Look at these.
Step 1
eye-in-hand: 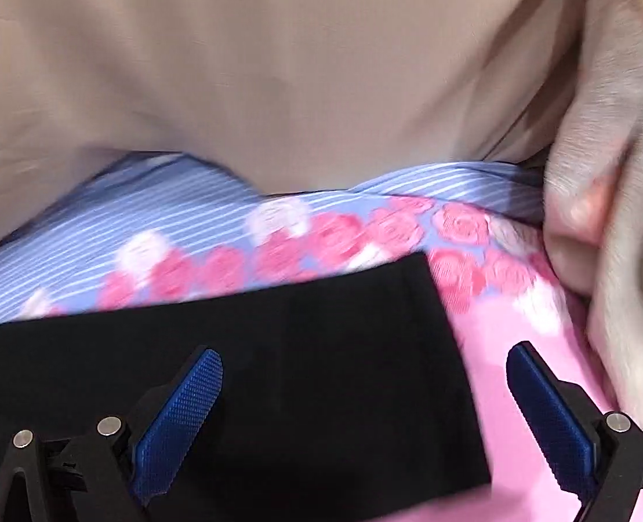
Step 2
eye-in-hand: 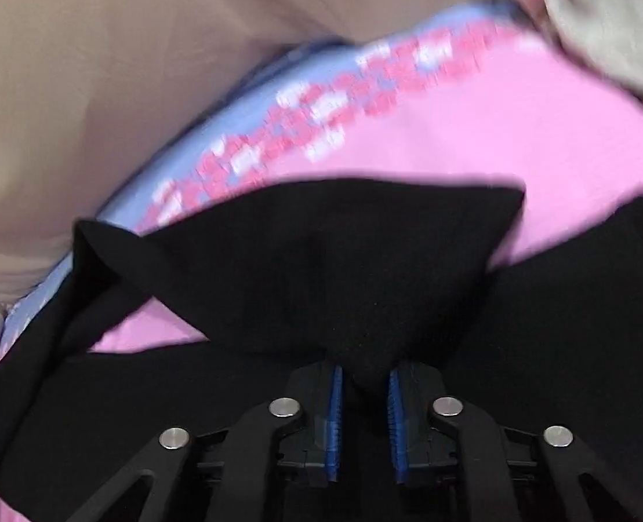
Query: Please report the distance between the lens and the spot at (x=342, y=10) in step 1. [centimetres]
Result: ~12.8 cm
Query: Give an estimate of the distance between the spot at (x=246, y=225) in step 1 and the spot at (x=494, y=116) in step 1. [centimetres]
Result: ~17.5 cm
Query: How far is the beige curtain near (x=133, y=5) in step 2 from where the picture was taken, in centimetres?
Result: ~24.6 cm
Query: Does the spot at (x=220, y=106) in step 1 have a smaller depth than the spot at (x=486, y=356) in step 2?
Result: no
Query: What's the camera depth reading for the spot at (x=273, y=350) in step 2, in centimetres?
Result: ~16.5 cm
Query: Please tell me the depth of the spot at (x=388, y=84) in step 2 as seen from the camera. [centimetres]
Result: ~27.3 cm
